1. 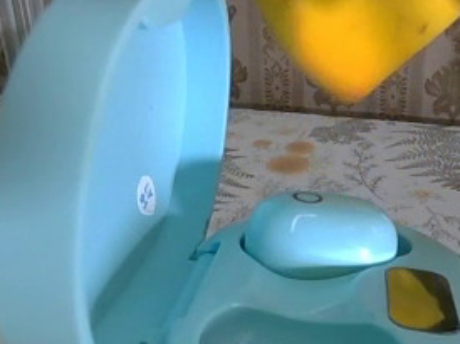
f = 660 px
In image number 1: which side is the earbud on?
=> right
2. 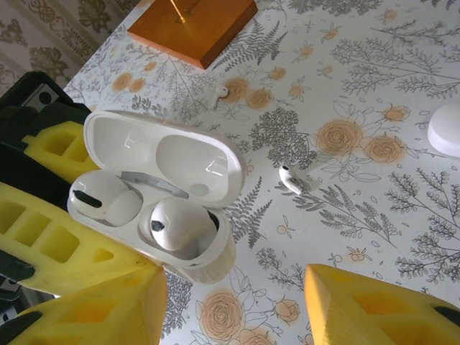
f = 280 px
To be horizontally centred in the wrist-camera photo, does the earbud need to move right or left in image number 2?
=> right
